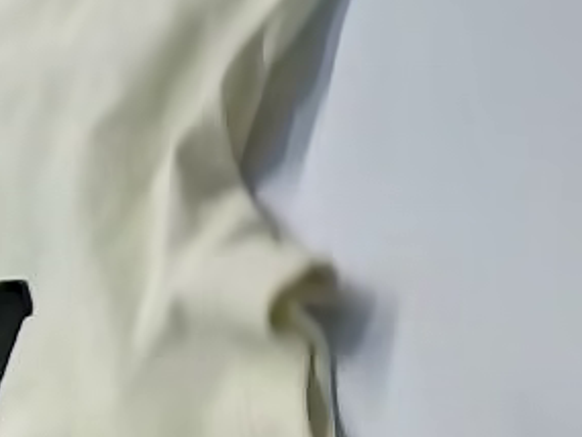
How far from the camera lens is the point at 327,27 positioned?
213 millimetres

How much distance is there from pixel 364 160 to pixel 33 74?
0.493 feet

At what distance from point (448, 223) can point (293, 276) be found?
0.142ft

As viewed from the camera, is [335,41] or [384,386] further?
[335,41]

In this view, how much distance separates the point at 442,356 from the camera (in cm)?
14.5

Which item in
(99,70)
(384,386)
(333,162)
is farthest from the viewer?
(99,70)

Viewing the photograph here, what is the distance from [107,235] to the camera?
0.201 m

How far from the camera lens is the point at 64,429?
0.171m

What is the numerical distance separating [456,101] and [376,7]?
5.0 centimetres

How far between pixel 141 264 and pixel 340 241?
0.062 meters

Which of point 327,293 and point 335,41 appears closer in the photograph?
point 327,293

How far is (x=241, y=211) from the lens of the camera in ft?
0.610

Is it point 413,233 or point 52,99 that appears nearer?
point 413,233

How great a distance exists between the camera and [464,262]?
6.09 inches

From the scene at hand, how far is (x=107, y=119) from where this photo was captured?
228 millimetres

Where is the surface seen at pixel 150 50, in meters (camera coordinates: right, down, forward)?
(-0.052, -0.062, 0.238)

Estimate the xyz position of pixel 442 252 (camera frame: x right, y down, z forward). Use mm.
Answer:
(39, 9, 158)

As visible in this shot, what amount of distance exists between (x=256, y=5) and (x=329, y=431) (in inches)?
6.05

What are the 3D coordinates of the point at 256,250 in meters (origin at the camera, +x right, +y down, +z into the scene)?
(-0.010, 0.009, 0.174)

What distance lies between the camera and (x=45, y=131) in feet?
0.781

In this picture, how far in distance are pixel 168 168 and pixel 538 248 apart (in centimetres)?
11.6

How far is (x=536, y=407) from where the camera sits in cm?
13.2

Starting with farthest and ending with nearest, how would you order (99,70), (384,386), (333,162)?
(99,70), (333,162), (384,386)
